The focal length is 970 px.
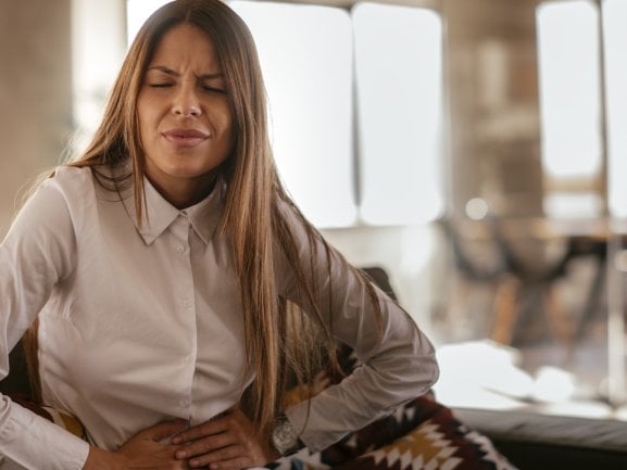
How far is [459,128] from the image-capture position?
7.45m

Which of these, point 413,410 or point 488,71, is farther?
point 488,71

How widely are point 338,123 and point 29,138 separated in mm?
2356

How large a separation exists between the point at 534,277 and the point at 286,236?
17.1 feet

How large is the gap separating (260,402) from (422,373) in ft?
0.97

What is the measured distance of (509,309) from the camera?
6.91m

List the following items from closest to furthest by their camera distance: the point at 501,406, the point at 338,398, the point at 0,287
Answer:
the point at 0,287, the point at 338,398, the point at 501,406

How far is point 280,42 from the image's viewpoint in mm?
7336

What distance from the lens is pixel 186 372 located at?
1355mm

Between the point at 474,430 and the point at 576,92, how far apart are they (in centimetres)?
574

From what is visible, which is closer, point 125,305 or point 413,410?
point 125,305

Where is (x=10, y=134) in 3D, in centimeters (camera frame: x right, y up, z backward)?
(-210, 70, -667)

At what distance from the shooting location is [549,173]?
24.4 feet

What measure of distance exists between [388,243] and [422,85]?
1.26 m

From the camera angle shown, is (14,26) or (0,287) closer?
(0,287)

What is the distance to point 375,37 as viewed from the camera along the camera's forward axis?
24.9ft

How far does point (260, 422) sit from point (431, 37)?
6395 mm

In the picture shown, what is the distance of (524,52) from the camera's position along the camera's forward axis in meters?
7.42

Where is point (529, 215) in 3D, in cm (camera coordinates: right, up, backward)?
(168, 15, -756)

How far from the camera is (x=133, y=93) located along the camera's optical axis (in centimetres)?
136

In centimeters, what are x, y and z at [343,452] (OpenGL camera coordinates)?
(5, -37, -165)

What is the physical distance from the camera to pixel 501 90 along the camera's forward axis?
7.48 metres

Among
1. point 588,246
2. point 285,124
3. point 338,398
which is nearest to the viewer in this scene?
point 338,398
